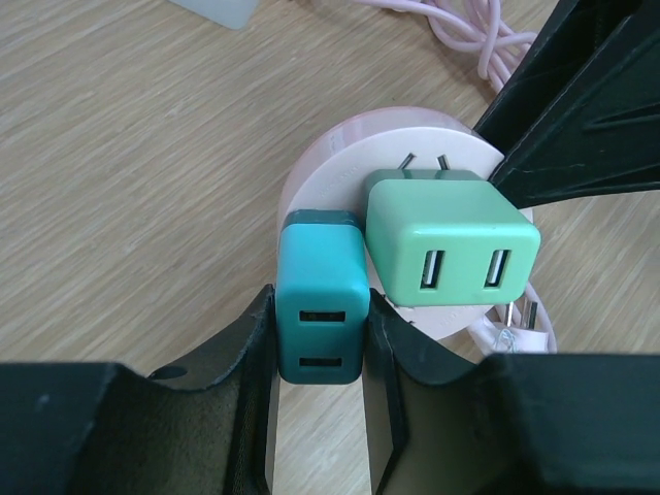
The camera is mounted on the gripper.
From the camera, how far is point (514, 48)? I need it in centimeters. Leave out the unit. 32.4
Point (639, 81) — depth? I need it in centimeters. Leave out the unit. 11.3
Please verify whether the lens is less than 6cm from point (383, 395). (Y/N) N
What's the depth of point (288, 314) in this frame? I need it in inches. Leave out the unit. 4.3
